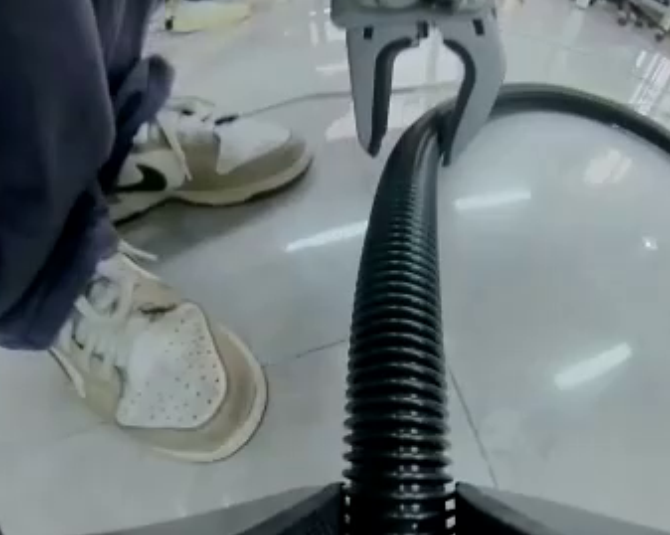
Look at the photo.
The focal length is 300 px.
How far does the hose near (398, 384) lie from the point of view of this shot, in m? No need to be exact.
0.09 metres from the camera.

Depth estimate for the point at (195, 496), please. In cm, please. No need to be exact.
It's about 16 centimetres away.

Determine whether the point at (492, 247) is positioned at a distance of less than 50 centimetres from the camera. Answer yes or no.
yes

